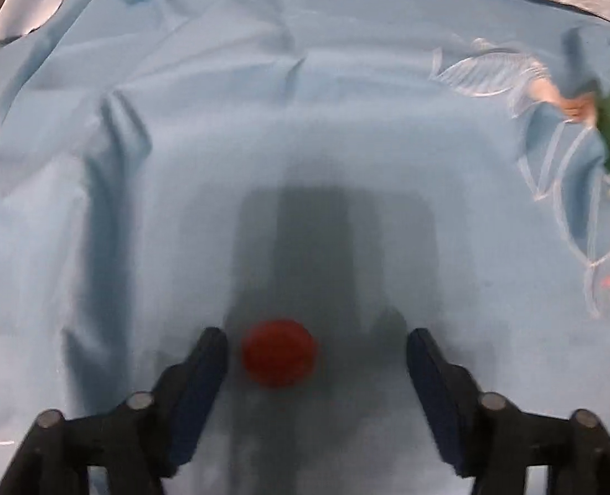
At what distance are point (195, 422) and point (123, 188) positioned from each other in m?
0.118

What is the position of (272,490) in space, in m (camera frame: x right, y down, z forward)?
(-0.013, 0.090, 0.101)

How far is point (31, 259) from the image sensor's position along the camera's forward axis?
0.127 m

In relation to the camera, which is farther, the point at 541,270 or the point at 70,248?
the point at 541,270

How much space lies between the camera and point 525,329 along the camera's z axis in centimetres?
13.2

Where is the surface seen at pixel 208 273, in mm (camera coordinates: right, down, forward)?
(-41, 11, 140)

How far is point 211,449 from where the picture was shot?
107mm

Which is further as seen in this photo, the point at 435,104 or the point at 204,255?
the point at 435,104

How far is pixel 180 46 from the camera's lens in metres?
0.178

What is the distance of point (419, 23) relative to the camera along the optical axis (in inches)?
9.66

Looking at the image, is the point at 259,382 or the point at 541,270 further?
the point at 541,270

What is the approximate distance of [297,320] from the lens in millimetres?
134

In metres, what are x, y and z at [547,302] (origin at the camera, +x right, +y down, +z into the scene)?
(0.122, 0.028, 0.137)

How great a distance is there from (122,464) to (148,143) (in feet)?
0.526

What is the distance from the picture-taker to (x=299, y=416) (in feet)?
0.380

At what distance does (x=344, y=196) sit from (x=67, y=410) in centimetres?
14.8

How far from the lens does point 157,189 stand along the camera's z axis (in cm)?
15.7

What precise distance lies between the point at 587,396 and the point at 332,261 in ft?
0.490

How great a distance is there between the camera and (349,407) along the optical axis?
0.387 feet

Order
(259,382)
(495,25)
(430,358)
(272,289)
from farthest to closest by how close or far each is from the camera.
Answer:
(495,25) > (272,289) > (259,382) > (430,358)

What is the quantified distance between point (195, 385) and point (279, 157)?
0.120 metres

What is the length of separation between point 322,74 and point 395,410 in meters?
0.169

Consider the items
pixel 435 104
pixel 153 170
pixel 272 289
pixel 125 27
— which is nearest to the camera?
pixel 272 289
